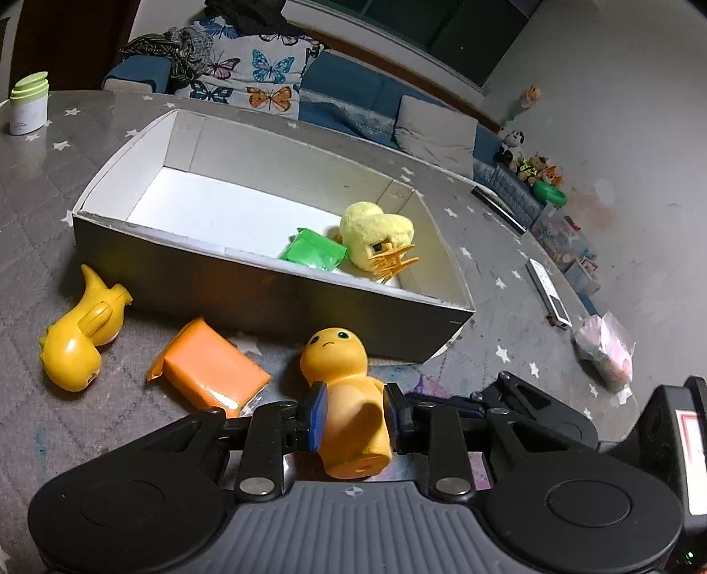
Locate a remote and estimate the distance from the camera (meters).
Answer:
[549, 294], 0.513 meters

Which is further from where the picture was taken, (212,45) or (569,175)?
(569,175)

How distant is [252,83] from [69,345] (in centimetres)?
153.3

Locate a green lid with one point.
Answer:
(30,85)

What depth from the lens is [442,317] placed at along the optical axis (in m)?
0.237

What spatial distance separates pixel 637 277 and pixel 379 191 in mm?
2113

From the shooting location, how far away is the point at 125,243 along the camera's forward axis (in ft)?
0.493

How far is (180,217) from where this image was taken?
0.866 ft

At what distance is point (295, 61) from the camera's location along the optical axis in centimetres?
132.3

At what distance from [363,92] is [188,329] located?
196.5cm

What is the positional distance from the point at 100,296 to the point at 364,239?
0.212 metres

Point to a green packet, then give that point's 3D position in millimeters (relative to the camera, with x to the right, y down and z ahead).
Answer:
(310, 252), at (-34, -28, 268)

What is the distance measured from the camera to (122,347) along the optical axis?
0.567ft

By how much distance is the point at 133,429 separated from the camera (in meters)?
0.144

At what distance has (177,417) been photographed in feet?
0.535

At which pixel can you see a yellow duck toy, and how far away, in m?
[77, 340], 0.130 m

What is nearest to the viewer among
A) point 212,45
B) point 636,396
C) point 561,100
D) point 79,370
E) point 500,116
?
point 79,370

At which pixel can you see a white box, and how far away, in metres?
[272,266], 0.178 metres

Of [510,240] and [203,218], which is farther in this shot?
[510,240]

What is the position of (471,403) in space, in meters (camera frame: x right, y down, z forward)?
(0.073, 0.071, 0.188)

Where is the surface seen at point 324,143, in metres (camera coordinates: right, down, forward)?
(-0.049, -0.250, 0.542)

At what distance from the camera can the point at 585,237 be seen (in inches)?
71.01

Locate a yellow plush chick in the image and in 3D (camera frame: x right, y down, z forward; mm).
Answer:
[375,234], at (19, -45, 290)
